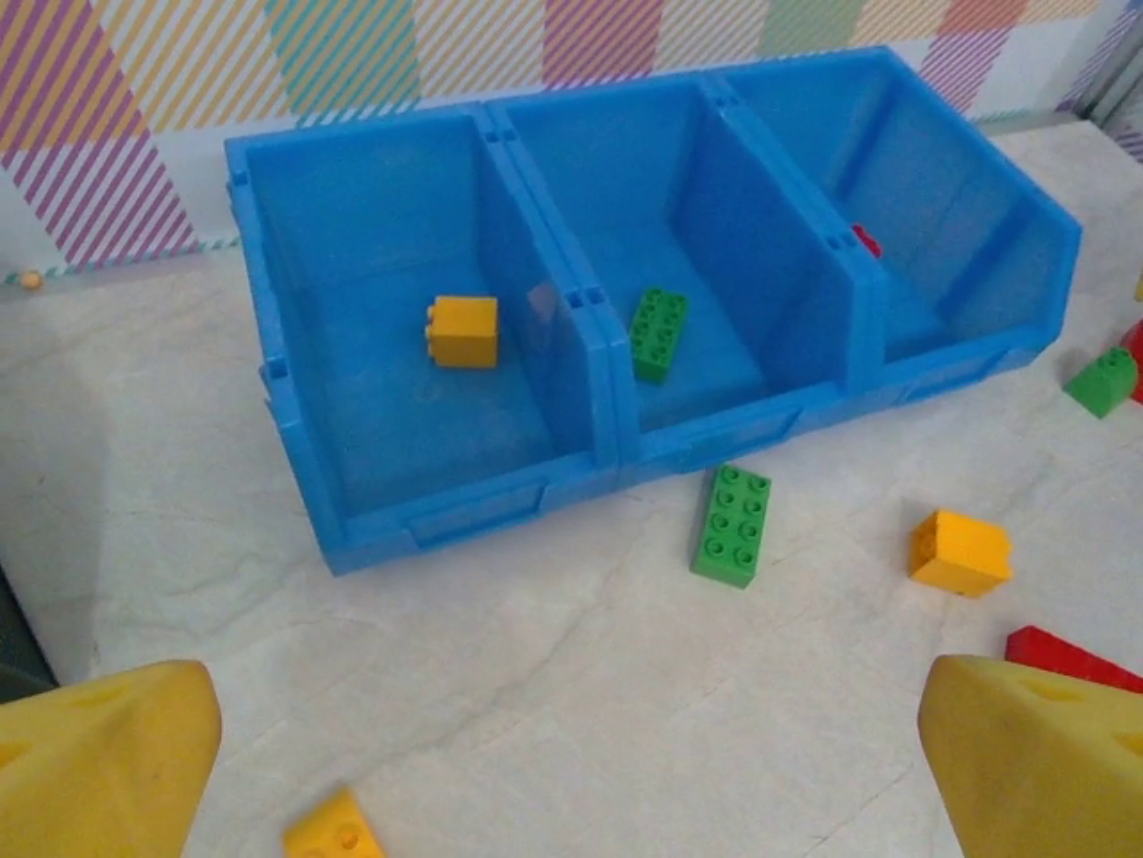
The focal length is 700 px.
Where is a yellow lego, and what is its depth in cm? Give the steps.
Pixel: (461, 331)
Endpoints: (425, 332), (497, 332)
Size in pixels = 497 - 425 = 72 px
Physical size ≈ 4.4 cm
Distance from the camera = focal length · physical size / size in pixels = 700 · 4.4 / 72 = 42.8 cm
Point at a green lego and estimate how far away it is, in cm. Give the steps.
Pixel: (727, 549)
Endpoints: (720, 580), (748, 473)
Size in pixels = √((748 - 720)² + (580 - 473)²) = 111 px
Physical size ≈ 6.5 cm
Distance from the camera = focal length · physical size / size in pixels = 700 · 6.5 / 111 = 41.0 cm
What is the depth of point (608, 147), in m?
0.48
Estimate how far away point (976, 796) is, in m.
0.08
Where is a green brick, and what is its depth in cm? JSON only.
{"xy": [1101, 388], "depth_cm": 46.5}
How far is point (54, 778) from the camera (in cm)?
6.5
